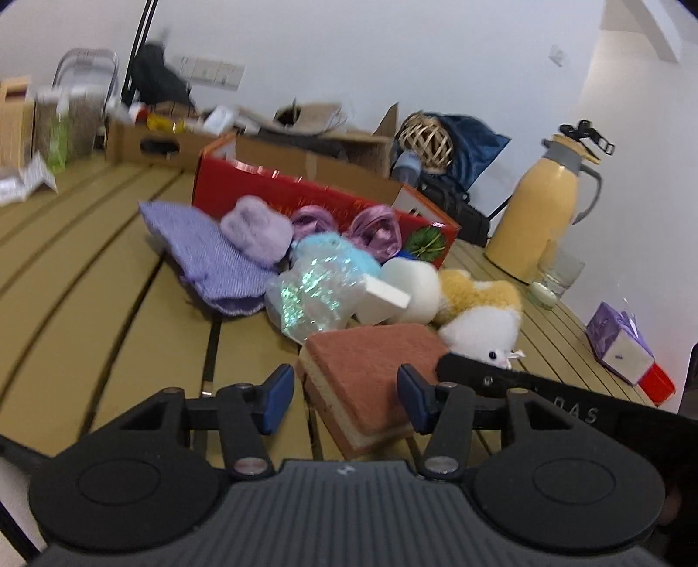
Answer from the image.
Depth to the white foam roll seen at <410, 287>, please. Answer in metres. 0.255m
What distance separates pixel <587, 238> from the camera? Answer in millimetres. 1437mm
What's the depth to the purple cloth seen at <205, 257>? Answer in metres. 0.209m
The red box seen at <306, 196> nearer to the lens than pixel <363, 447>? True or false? False
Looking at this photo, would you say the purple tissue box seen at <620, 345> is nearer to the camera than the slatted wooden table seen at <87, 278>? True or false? False
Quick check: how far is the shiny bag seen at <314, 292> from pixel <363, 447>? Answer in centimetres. 10.0cm
